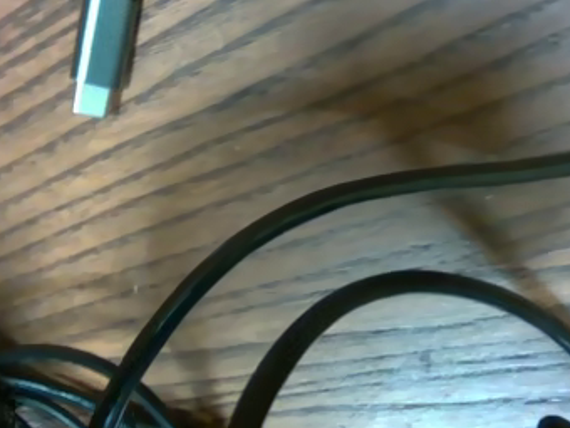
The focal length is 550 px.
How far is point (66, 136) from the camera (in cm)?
13.9
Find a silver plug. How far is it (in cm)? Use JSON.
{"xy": [104, 44], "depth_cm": 12.4}
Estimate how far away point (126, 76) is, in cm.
13.0
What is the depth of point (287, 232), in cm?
13.4
